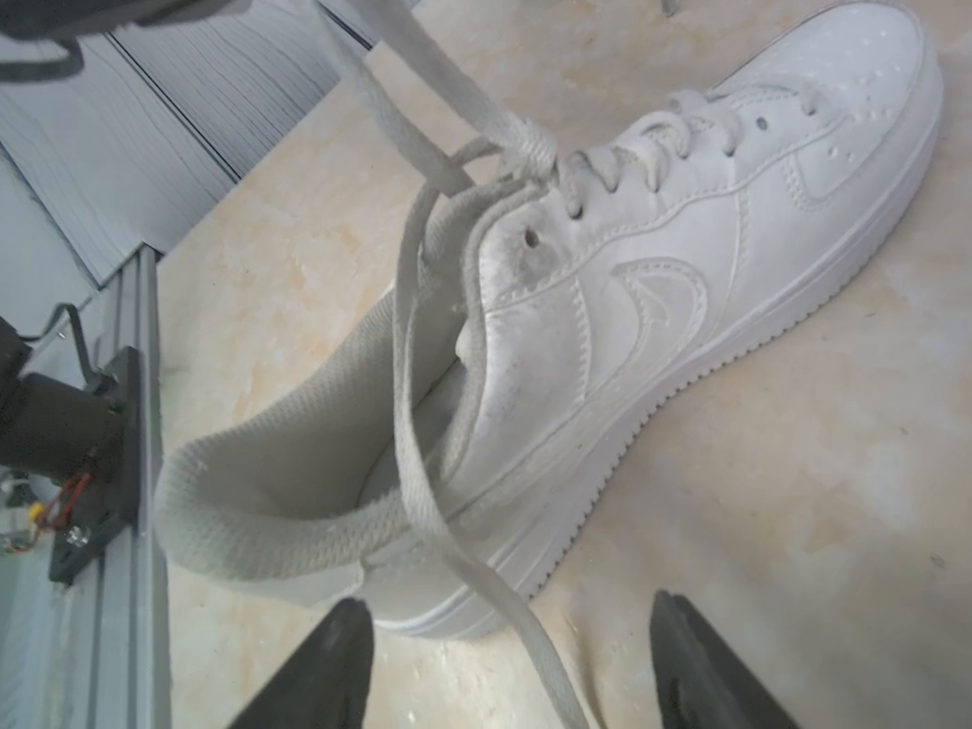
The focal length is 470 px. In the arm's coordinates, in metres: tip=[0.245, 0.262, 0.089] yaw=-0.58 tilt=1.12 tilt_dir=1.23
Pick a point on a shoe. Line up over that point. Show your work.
Shoe: at (598, 275)
Spot straight below the gripper: (620, 637)
Error right in the picture ≈ 0.026 m (measured parallel to the ground, though from here the point appears left of the landing spot)
Error up in the picture ≈ 0.067 m
Picture right, in the arm's axes = (cos(yaw), sin(yaw)) = (cos(-0.58), sin(-0.58)) = (0.836, -0.548)
Picture up, in the arm's axes = (-sin(yaw), cos(yaw)) = (0.548, 0.836)
Move = error right × picture right + error up × picture up = 0.026 × (0.836, -0.548) + 0.067 × (0.548, 0.836) = (0.058, 0.042) m
Goal = tip + move = (0.245, 0.262) + (0.058, 0.042) = (0.303, 0.304) m
Length of the move = √(0.058² + 0.042²) = 0.072 m
Already lined up (within 0.02 m)? 0.072 ≥ 0.02, so no
